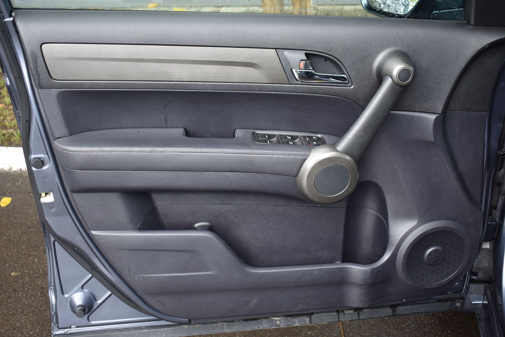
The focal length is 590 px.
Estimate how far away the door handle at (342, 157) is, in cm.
128.8
